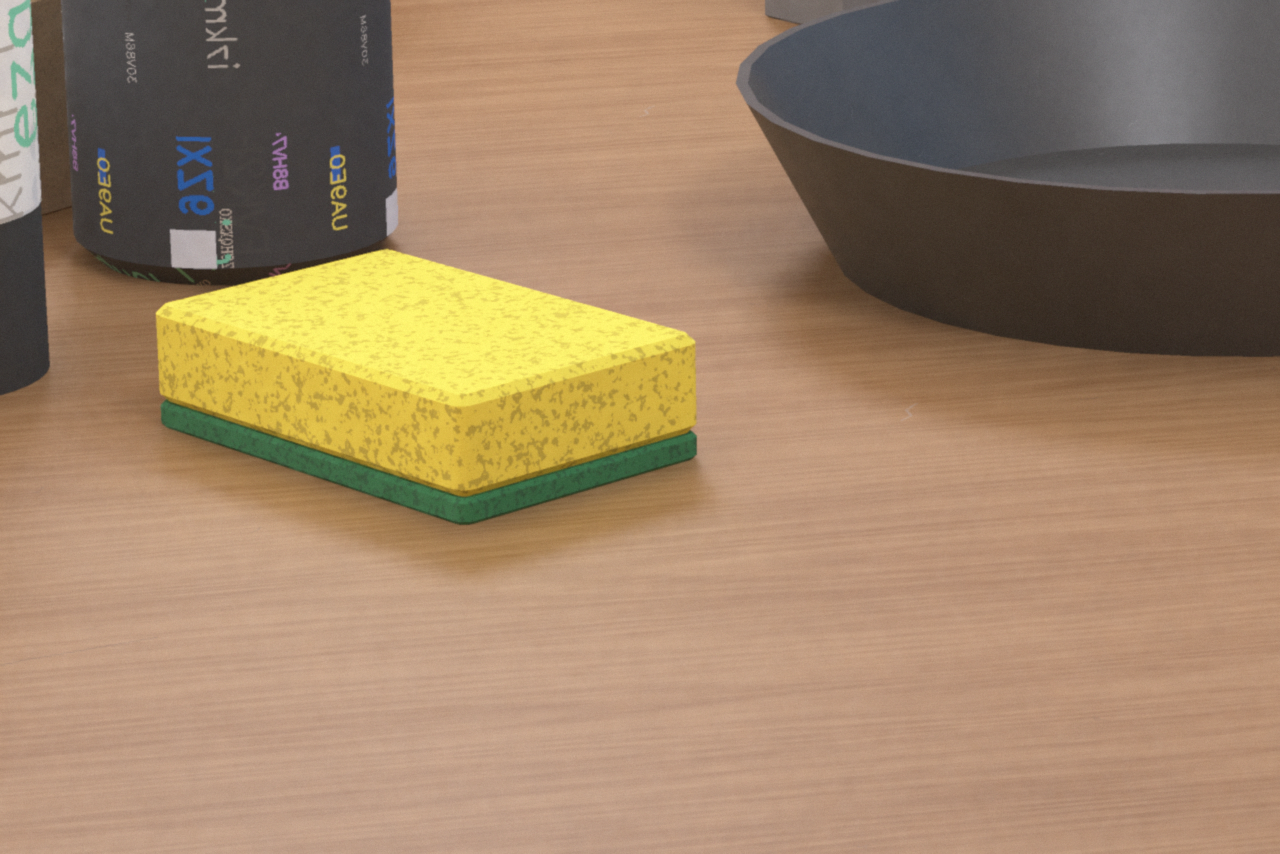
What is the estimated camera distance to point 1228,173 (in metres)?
1.350

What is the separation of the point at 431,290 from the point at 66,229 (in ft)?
0.649

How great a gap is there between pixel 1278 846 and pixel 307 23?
17.08 inches

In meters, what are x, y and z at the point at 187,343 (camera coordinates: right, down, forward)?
(-0.100, -0.018, 1.151)

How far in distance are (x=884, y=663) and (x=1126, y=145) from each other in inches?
15.80

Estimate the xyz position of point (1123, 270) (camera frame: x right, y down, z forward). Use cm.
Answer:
(11.0, -3.6, 118.9)

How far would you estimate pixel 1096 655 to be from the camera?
1.009 meters

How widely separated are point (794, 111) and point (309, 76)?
0.128 meters

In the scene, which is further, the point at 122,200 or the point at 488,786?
the point at 122,200

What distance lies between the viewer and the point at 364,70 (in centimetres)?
127.8

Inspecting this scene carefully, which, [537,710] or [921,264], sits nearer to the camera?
[537,710]

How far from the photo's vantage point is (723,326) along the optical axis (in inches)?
48.66

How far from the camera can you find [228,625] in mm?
1036

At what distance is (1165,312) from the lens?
3.923 ft

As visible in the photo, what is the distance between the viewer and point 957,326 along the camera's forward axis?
123.1 centimetres

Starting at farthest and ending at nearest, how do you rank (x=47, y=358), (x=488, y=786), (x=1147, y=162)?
1. (x=1147, y=162)
2. (x=47, y=358)
3. (x=488, y=786)

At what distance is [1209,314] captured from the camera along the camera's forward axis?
1194 mm

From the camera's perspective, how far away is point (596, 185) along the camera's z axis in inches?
53.83

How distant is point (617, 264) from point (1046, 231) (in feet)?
0.467

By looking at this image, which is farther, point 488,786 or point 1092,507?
point 1092,507

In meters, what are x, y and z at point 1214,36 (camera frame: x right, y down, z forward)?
(0.153, -0.104, 1.388)

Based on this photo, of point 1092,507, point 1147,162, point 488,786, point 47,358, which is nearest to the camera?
point 488,786

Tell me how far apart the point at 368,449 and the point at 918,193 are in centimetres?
16.4
